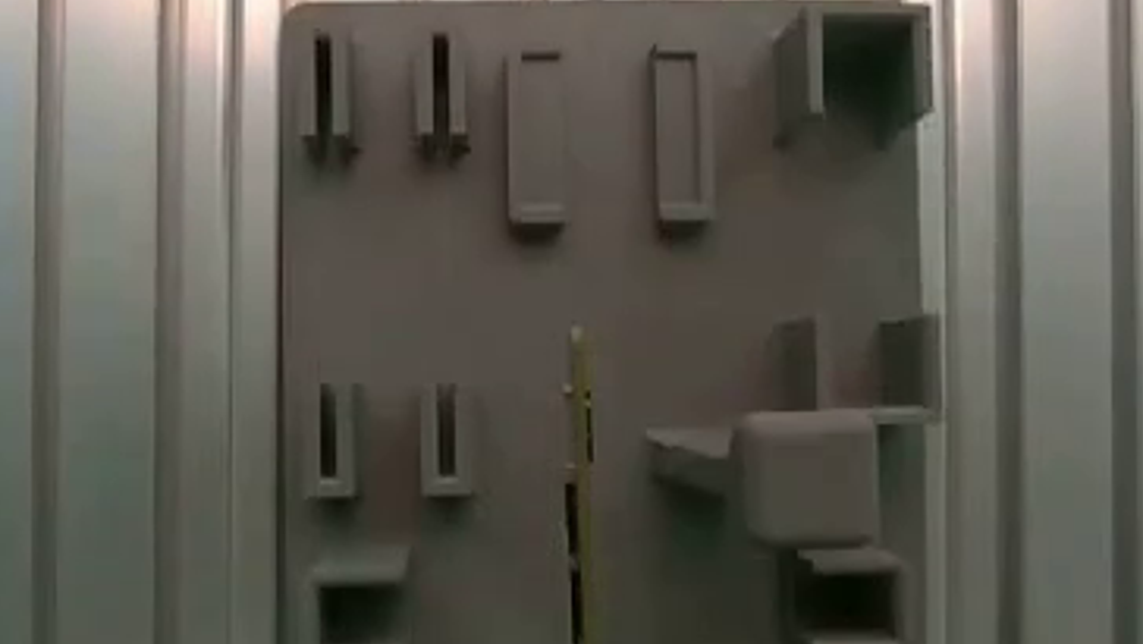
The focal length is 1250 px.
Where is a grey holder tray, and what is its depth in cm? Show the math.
Pixel: (679, 183)
Edges: (280, 340), (936, 334)
Apparent span = sqrt((936 - 280)^2 + (340 - 334)^2) = 656 px
True span: about 20.4 cm
Depth = focal length * true span / apparent span = 1250 * 20.4 / 656 = 38.9 cm
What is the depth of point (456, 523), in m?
0.401
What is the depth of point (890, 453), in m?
0.408
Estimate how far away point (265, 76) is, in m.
0.409
